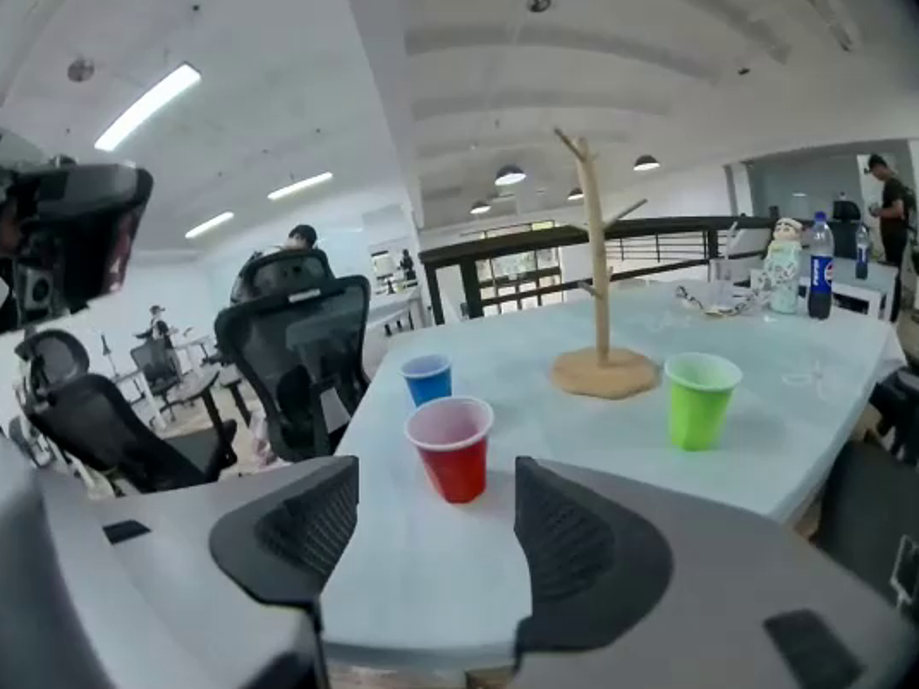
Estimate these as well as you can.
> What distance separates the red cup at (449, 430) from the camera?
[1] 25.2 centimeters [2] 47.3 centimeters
1
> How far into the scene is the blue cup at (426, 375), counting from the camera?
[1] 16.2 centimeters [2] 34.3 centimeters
2
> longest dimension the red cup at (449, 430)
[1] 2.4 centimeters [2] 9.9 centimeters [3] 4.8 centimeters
2
